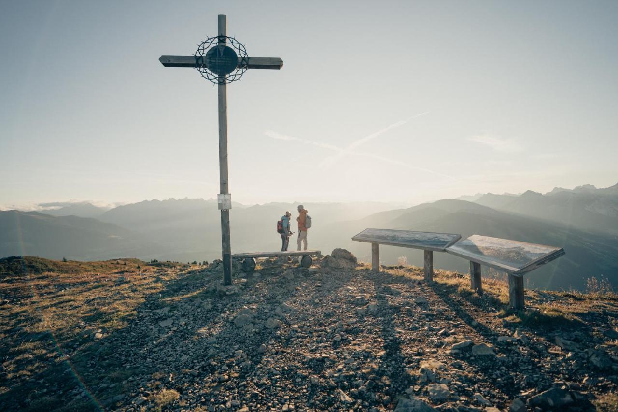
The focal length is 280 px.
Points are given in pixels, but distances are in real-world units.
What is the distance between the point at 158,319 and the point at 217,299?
1.64 metres

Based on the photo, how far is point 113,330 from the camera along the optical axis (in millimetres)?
6598

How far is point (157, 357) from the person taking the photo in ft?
17.7

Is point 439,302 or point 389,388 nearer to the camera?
point 389,388

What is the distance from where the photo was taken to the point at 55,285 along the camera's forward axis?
11.2m

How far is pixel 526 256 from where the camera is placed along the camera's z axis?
5965 mm

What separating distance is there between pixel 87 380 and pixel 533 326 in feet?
27.1

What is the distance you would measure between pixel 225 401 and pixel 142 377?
68.8 inches

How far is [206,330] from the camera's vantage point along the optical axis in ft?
21.2

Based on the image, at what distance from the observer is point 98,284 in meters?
11.0

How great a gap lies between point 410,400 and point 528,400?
58.9 inches

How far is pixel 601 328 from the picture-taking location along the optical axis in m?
5.18

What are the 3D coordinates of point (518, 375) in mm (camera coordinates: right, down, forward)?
(3110, 2512, 4094)

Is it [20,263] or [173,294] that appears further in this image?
[20,263]

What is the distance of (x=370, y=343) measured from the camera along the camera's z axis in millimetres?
5449

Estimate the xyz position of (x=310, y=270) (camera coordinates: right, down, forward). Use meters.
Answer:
(0.05, 2.59, 11.07)

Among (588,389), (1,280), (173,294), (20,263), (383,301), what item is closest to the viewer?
(588,389)

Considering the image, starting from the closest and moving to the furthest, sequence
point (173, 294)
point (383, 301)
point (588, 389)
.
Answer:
point (588, 389) < point (383, 301) < point (173, 294)

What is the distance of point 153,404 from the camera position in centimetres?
405

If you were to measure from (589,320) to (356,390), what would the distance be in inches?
202

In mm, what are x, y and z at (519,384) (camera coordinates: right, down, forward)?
(2988, 2538, 3924)

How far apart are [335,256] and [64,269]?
1485cm

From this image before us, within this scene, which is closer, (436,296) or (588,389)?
(588,389)
